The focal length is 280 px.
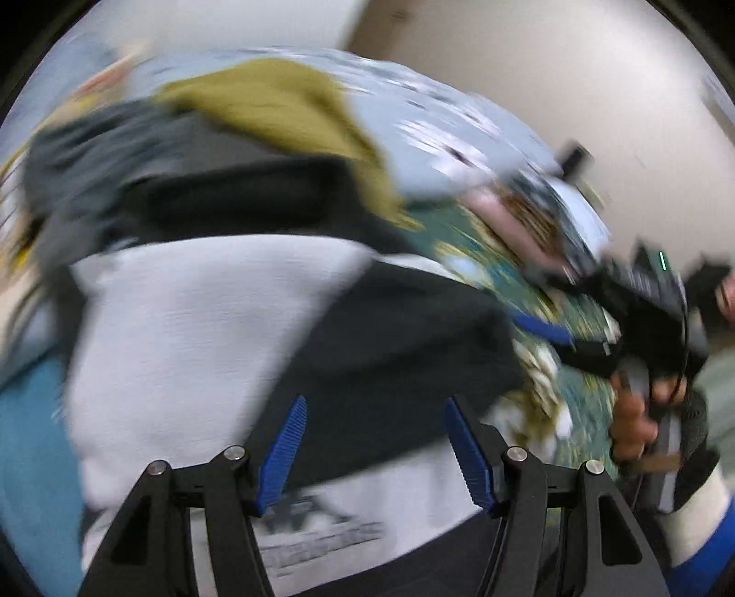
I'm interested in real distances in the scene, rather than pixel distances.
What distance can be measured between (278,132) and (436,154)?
31.8cm

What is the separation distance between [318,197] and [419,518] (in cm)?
25.9

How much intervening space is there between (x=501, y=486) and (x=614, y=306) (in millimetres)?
166

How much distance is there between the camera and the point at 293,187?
0.168 metres

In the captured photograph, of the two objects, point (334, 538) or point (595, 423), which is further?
point (595, 423)

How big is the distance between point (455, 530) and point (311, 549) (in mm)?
135

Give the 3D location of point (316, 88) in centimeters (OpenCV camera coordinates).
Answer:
(-7.9, -33.0, 29.1)

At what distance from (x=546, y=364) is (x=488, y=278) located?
0.503 ft

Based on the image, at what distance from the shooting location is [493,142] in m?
0.587

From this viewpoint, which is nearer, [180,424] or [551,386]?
[180,424]

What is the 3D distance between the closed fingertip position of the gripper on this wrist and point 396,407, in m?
0.071

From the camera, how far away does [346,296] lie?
0.168 meters

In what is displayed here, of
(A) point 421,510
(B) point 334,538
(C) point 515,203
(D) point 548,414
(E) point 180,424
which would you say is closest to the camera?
(E) point 180,424

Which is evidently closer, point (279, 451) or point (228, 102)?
point (279, 451)

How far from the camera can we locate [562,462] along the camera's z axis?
0.283 metres

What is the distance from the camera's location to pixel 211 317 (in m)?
0.138

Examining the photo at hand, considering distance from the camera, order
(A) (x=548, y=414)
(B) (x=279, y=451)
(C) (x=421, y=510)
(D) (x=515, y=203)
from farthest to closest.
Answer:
(D) (x=515, y=203), (A) (x=548, y=414), (C) (x=421, y=510), (B) (x=279, y=451)

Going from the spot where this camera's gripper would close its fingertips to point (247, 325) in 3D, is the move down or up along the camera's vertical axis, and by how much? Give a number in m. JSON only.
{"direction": "up", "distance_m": 0.034}

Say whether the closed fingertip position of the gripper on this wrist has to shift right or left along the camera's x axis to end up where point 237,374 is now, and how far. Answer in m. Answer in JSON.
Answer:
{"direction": "left", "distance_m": 0.078}

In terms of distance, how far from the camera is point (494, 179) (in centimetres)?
49.3

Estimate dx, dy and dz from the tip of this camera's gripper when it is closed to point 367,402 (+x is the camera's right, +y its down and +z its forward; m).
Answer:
(-0.003, 0.019, 0.057)

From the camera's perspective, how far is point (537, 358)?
346mm

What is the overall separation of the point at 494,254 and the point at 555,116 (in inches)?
73.87

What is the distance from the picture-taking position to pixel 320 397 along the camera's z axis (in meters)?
0.172

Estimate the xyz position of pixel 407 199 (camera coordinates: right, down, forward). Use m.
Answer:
(0.048, -0.173, 0.365)

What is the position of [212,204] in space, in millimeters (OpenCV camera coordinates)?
(-105, -78, 153)

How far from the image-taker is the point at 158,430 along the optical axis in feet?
0.397
